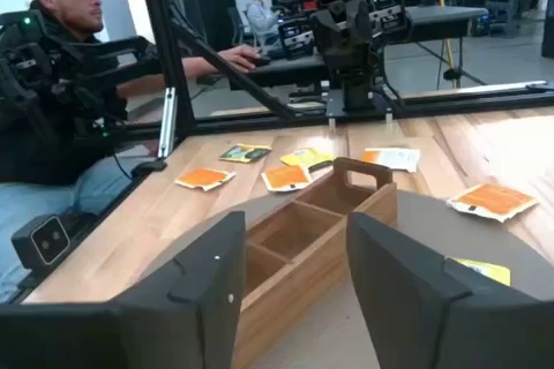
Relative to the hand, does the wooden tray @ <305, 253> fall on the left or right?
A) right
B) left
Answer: A)
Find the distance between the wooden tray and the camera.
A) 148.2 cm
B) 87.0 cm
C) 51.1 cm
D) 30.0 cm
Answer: D)
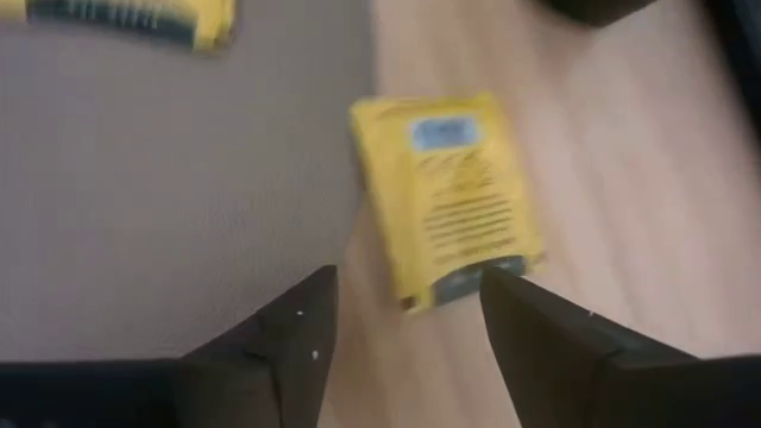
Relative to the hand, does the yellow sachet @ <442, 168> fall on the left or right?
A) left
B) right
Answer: B)
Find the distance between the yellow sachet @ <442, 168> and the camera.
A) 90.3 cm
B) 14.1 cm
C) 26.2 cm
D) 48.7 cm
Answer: B)
